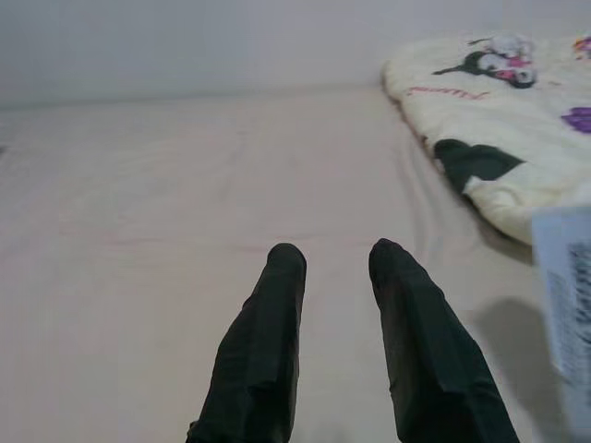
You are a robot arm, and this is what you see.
Depth estimate for pixel (395, 187), please.
0.532m
Which is the more faraway one, pixel (490, 233) or pixel (371, 163)?
pixel (371, 163)
Pixel (500, 224) nearer to the lens than pixel (429, 294)? Write 1 for yes and 0 for no.
0
How far from the camera would you say pixel (155, 269) is?
0.441m
Camera distance of pixel (126, 113)?
0.886m
How far is pixel (155, 269) located from pixel (395, 187)?
0.334m
Tell me the distance between pixel (490, 233) and pixel (371, 163).
0.224m
